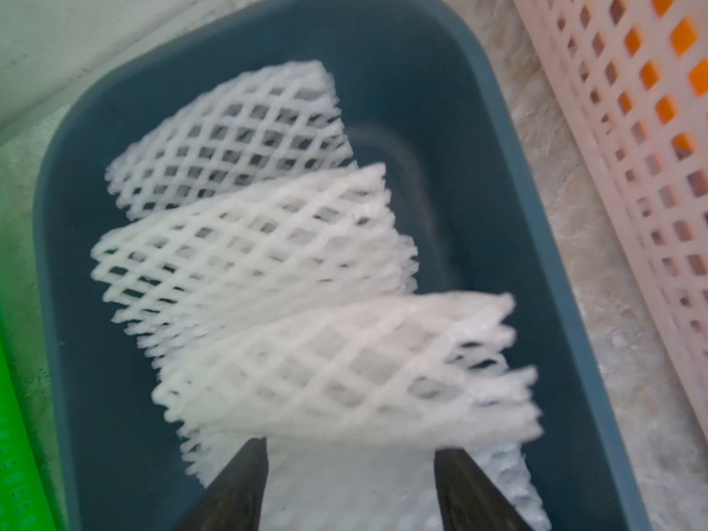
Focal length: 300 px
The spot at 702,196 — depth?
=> About 87 millimeters
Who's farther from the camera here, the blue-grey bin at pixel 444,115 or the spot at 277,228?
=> The blue-grey bin at pixel 444,115
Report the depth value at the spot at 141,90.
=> About 108 millimeters
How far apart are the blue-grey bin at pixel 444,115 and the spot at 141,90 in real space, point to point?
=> About 110 millimeters
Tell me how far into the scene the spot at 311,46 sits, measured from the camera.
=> About 108 millimeters
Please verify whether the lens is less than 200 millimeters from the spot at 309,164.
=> Yes
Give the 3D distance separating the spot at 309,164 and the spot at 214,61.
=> About 46 millimeters
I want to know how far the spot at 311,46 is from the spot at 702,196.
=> About 130 millimeters
